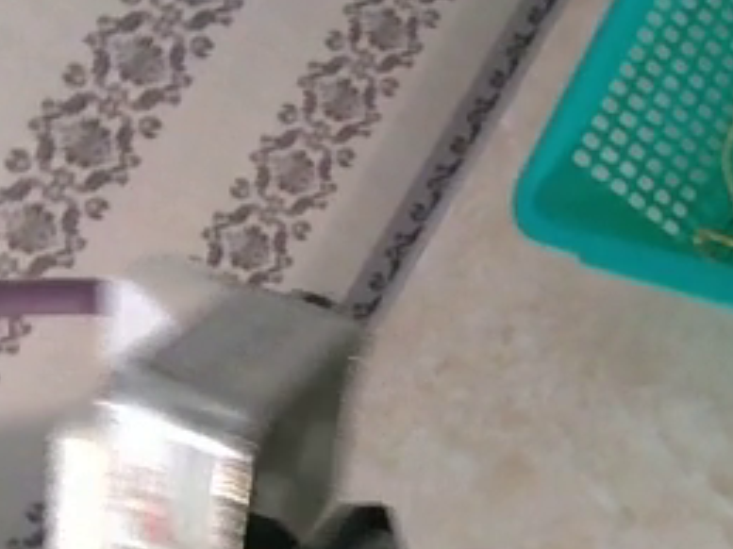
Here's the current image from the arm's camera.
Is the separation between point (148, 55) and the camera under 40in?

yep

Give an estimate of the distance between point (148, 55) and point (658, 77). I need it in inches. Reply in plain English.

The distance separating point (148, 55) and point (658, 77) is roughly 12.3in.

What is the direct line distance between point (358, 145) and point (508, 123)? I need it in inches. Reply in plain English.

The straight-line distance between point (358, 145) and point (508, 123) is 4.4in.

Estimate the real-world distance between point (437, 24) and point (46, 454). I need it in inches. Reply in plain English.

The 3D distance between point (437, 24) and point (46, 454) comes to 15.4in.

